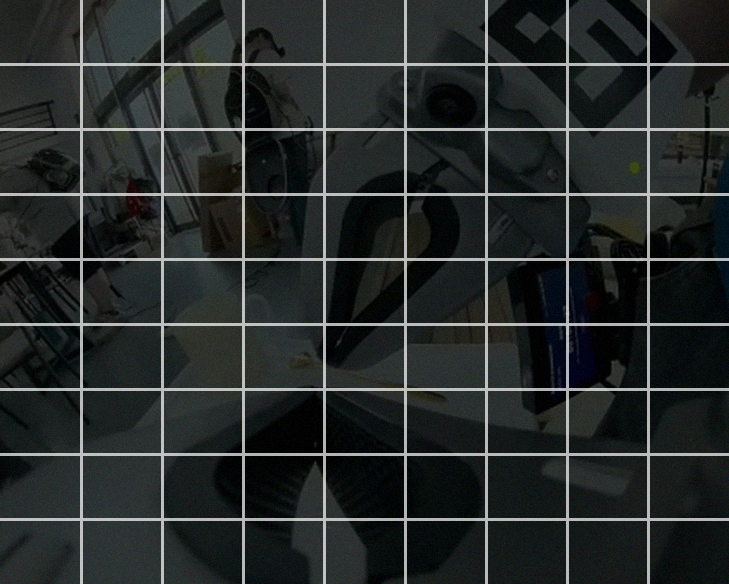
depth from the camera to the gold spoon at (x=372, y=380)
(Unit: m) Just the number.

0.287

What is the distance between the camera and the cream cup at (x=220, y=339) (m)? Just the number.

0.255

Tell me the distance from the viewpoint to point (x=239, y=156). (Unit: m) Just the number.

2.703

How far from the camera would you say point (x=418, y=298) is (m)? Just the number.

0.123

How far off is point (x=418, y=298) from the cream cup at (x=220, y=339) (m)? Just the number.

0.229

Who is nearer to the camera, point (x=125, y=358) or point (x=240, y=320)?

point (x=240, y=320)

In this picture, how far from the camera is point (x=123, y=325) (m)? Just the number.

1.393

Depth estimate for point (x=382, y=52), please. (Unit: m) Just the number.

1.649

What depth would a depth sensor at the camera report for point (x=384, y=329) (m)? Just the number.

0.125

